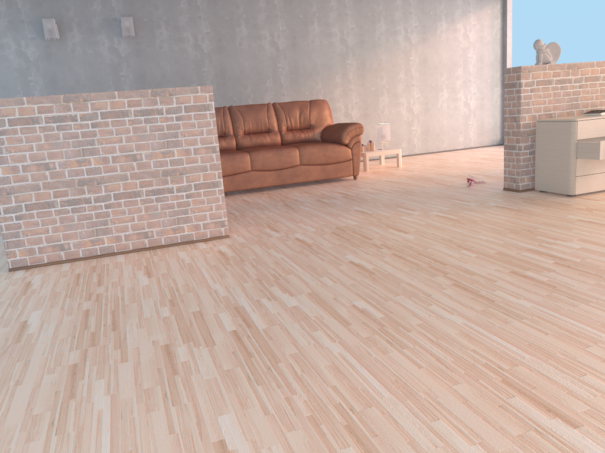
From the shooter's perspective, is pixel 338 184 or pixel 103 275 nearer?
pixel 103 275

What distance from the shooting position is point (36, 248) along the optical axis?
3.34m

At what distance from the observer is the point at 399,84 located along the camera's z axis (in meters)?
7.98

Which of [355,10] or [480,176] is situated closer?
[480,176]

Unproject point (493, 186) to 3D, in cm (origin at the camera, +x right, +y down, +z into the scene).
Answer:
(181, -38, 497)

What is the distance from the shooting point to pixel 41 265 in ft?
11.0

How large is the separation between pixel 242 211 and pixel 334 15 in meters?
4.09

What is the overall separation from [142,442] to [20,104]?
8.26 ft

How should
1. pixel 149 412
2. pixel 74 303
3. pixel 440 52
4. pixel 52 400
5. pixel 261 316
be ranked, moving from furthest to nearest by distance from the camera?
pixel 440 52
pixel 74 303
pixel 261 316
pixel 52 400
pixel 149 412

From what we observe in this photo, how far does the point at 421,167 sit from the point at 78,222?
14.9 feet

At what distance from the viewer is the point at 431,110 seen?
8249 mm

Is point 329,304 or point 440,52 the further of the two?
point 440,52

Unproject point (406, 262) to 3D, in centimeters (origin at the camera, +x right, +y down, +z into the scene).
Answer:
(56, 20, 283)

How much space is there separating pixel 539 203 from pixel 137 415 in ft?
11.4

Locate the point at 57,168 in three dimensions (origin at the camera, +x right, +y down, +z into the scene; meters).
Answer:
(-1.54, -0.36, 3.29)

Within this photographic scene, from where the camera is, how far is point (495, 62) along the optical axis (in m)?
8.49

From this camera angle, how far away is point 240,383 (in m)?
1.70

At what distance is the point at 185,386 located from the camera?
5.62 ft

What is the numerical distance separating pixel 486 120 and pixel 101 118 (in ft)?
22.7

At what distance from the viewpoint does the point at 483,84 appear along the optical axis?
8483mm

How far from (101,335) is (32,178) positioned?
156 cm

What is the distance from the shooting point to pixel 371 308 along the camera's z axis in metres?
2.24

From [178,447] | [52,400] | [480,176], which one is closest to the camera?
[178,447]
